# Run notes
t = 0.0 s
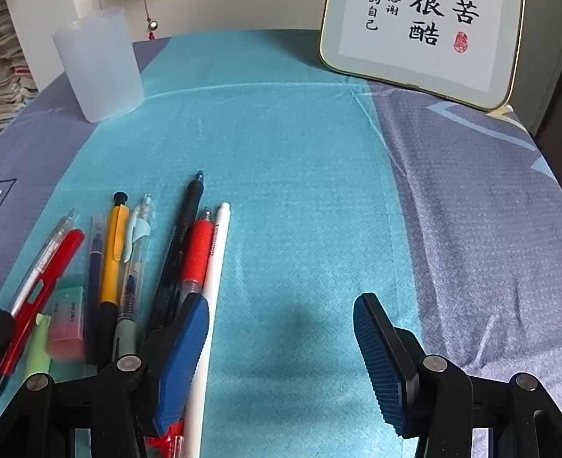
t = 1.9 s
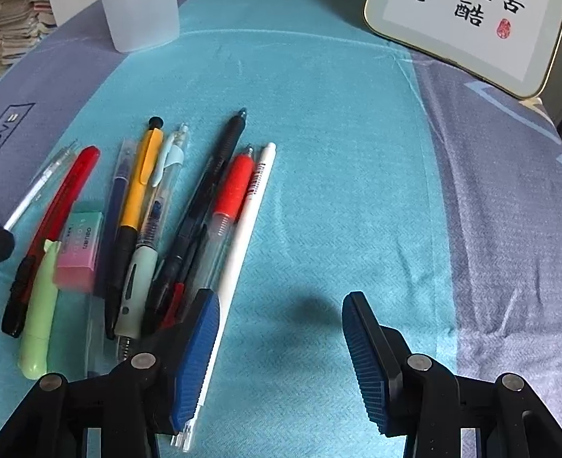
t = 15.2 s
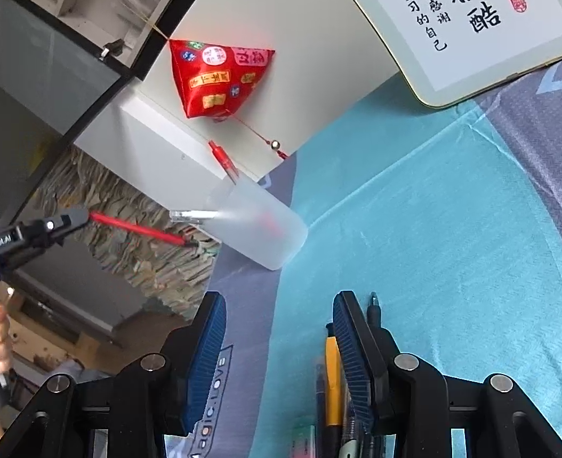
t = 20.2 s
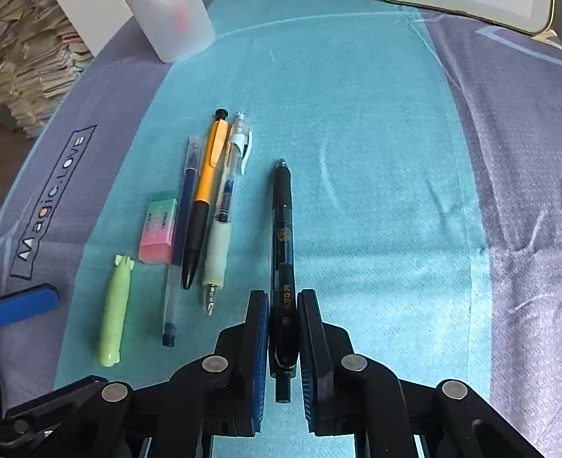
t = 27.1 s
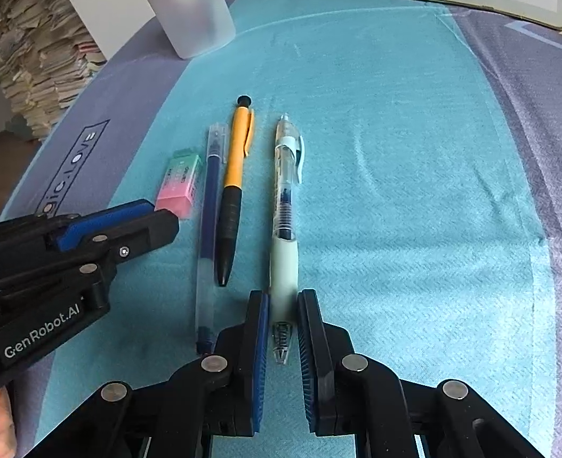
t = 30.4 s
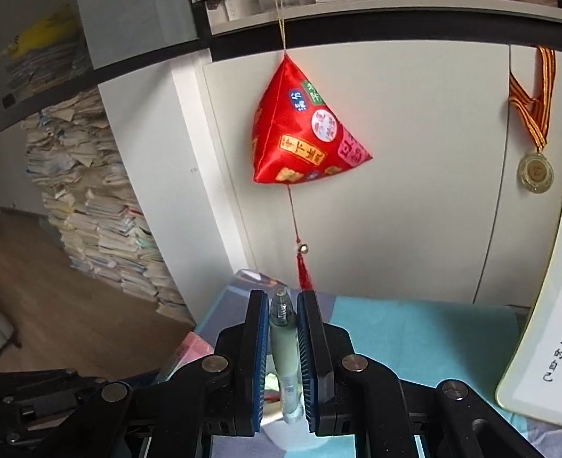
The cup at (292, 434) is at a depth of 24.9 cm.
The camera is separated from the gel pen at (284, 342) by 12.0 cm.
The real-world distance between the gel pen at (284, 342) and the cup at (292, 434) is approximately 19.0 cm.
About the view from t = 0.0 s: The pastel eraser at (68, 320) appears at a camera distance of 13.7 cm.
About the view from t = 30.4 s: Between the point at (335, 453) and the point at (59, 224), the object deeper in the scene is the point at (59, 224).
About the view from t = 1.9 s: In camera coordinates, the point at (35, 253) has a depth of 13.3 cm.
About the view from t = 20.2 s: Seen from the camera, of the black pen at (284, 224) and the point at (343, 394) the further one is the black pen at (284, 224).
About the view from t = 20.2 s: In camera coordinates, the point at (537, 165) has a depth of 15.6 cm.
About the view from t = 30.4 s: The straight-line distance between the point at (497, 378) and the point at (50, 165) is 144.8 cm.
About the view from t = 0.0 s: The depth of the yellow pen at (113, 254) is 16.5 cm.
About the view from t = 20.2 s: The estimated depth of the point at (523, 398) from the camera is 10.7 cm.
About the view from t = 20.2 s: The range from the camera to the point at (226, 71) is 26.3 cm.
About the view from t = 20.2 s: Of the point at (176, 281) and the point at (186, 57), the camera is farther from the point at (186, 57).
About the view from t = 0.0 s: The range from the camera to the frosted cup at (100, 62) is 22.6 cm.
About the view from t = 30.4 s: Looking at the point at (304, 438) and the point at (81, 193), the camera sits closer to the point at (304, 438).
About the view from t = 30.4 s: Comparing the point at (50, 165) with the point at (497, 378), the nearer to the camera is the point at (497, 378).
